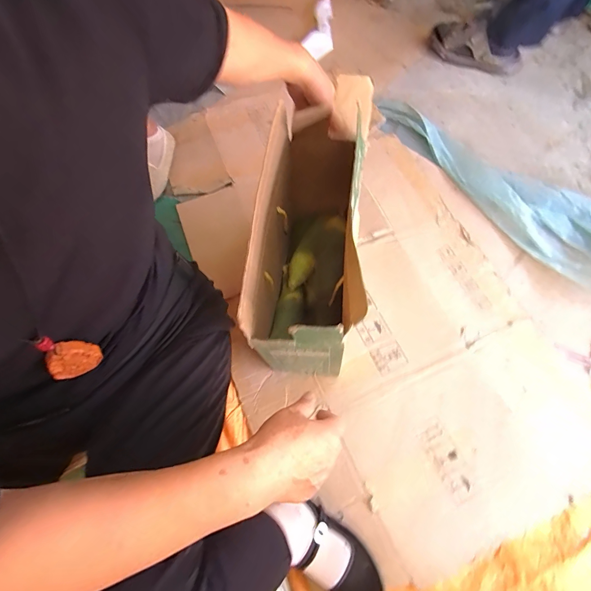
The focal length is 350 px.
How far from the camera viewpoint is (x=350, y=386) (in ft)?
2.340

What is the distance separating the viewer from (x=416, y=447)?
0.655 m

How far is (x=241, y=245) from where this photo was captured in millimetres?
892

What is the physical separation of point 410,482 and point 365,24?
4.824ft

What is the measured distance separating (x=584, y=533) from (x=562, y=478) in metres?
0.084

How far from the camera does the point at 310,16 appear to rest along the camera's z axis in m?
1.437

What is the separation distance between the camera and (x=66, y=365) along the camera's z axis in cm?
26.3

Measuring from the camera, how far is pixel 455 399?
0.681m

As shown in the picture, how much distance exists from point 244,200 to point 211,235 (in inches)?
5.10

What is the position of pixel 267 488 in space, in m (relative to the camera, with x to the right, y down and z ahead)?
(-0.021, 0.149, 0.271)

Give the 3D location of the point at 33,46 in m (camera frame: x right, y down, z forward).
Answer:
(-0.123, -0.117, 0.165)

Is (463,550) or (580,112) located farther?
(580,112)

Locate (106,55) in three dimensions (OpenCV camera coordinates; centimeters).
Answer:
(-10.3, -13.2, 19.2)

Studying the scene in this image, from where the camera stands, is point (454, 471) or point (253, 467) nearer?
point (253, 467)

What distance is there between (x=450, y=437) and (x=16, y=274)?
2.291 feet

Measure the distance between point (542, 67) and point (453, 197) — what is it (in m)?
0.628

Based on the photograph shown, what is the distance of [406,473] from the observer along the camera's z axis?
639 mm

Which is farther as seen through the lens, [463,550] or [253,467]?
[463,550]

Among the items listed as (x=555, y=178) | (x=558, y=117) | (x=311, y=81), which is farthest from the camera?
(x=558, y=117)

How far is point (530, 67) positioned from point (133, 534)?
1487mm

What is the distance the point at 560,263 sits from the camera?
30.18 inches

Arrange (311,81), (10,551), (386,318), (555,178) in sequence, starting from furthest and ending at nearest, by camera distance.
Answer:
1. (555,178)
2. (386,318)
3. (311,81)
4. (10,551)

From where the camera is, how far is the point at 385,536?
599 millimetres
